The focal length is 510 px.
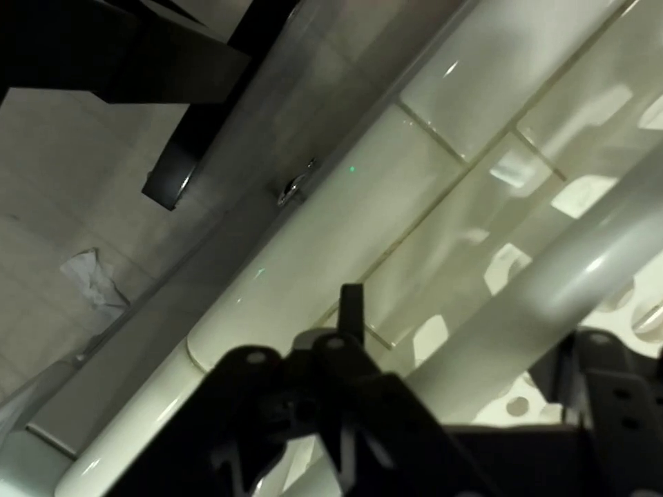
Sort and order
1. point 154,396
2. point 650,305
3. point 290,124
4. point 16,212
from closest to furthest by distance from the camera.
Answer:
1. point 650,305
2. point 154,396
3. point 290,124
4. point 16,212

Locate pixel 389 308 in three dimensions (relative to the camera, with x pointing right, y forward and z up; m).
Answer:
(0.028, 0.241, -0.029)

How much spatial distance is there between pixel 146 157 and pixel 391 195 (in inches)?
43.41

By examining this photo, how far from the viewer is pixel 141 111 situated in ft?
3.852

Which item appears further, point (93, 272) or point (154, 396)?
point (93, 272)

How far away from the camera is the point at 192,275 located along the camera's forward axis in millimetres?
611

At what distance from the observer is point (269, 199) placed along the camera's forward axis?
115.5cm

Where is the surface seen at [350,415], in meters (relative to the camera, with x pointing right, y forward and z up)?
(0.004, 0.100, -0.033)

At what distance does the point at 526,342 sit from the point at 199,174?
3.835 feet

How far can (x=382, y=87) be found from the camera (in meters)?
1.139

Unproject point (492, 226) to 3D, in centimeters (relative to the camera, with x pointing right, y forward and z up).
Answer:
(7.4, 22.9, 1.0)

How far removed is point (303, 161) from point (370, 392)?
1.128m

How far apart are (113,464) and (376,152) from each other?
0.707 ft

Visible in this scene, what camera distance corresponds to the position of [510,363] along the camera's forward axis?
125 millimetres

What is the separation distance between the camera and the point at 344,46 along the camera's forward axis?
3.659 feet

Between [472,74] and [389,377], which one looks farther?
[472,74]

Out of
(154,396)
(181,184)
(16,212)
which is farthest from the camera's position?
(16,212)

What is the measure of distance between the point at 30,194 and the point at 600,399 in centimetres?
140.3

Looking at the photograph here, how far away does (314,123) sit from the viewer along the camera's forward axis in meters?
1.171

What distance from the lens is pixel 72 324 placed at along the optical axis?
1.366 meters

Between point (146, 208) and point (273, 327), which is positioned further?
point (146, 208)

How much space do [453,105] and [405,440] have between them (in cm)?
16.5

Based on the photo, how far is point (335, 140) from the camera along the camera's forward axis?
3.868 ft
